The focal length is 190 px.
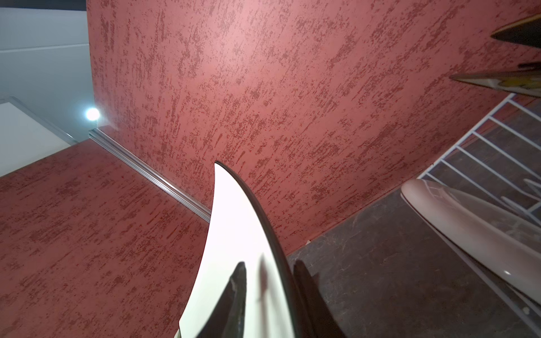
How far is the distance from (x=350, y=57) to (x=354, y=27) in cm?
5.0

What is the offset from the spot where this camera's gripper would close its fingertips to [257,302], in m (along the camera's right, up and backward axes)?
(-0.004, -0.014, 0.000)

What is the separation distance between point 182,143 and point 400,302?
0.702 meters

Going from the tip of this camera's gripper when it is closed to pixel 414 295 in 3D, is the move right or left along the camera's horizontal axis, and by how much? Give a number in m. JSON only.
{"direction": "right", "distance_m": 0.250}

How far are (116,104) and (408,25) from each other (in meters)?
0.862

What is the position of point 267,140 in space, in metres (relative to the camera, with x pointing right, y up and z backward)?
(0.000, 0.067, -0.561)

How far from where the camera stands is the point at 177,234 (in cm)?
74.3

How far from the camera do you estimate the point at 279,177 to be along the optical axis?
0.624 metres

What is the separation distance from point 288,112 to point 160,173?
630mm

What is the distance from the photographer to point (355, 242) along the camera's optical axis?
50.8cm

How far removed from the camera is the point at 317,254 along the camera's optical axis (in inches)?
24.56

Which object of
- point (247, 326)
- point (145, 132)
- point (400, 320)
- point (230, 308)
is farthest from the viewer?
point (145, 132)

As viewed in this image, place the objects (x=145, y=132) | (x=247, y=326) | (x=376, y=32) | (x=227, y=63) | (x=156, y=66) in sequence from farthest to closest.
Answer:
(x=145, y=132) → (x=156, y=66) → (x=227, y=63) → (x=376, y=32) → (x=247, y=326)

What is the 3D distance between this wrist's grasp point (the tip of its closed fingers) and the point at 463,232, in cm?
16.3

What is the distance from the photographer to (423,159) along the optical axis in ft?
1.523

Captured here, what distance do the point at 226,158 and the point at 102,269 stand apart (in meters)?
0.486

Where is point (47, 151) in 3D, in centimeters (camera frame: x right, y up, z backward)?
(-79.5, 4.3, -68.8)

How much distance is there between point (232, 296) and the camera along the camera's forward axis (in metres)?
0.071

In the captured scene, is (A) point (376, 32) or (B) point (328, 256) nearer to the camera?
(A) point (376, 32)

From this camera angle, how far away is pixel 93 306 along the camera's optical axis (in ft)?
1.712

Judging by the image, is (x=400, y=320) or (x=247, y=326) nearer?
(x=247, y=326)

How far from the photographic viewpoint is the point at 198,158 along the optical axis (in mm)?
692

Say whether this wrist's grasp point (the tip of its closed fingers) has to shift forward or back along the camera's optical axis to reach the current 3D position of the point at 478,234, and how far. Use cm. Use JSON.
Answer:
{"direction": "forward", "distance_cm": 5.0}

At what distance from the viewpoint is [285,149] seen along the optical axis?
1.835 feet

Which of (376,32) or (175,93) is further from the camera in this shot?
(175,93)

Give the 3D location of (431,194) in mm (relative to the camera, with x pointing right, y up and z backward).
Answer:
(169, -29, -196)

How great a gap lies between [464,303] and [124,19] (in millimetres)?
874
